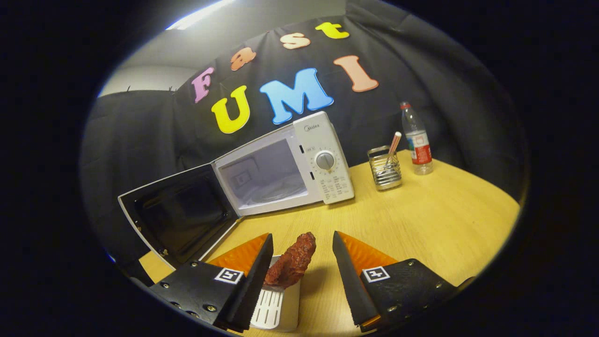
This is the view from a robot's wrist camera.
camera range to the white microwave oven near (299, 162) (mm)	372
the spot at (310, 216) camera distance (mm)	363
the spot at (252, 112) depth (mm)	783
